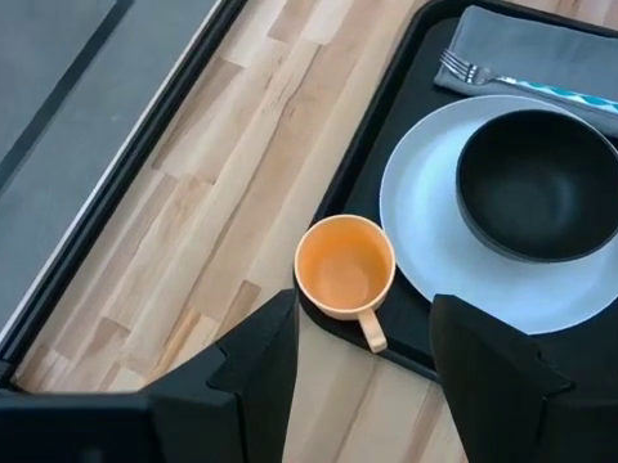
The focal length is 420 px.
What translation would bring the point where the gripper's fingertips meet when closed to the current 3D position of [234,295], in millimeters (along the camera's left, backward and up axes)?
(94, -345, -49)

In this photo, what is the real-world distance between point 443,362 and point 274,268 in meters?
0.370

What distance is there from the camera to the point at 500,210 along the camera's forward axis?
0.443 meters

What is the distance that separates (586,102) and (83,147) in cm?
163.1

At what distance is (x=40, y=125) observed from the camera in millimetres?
1657

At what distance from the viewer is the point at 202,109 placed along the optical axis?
533mm

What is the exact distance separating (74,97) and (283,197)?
1.574 metres

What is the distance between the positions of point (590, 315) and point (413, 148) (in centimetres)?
24.6

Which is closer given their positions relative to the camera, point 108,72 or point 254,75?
point 254,75

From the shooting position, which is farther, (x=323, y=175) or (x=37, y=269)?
(x=37, y=269)

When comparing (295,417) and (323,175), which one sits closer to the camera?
(295,417)

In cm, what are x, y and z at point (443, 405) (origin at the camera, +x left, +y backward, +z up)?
(-12.9, -39.2, -16.7)

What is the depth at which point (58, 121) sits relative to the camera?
1.648 meters

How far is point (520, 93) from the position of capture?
1.563ft

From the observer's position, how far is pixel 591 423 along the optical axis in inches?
1.92

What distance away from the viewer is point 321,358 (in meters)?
0.420

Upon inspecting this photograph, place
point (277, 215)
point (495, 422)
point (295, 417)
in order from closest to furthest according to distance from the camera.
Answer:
point (495, 422) → point (295, 417) → point (277, 215)

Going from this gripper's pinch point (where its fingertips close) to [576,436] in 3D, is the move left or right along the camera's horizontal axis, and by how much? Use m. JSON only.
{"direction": "right", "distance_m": 0.019}

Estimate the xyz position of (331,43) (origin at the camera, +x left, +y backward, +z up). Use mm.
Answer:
(-30, -541, 245)

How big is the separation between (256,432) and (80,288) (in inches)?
18.96

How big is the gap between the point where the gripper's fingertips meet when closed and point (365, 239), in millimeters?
283

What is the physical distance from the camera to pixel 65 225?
1490 millimetres

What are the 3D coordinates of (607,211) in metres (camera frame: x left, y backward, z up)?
(-0.290, -0.390, 0.020)

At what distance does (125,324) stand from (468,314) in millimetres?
446

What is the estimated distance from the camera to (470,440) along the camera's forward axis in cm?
8.0

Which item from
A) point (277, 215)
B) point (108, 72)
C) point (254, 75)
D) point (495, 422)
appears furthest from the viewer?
point (108, 72)

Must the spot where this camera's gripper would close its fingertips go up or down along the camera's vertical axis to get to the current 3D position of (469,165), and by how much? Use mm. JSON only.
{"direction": "up", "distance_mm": 88}
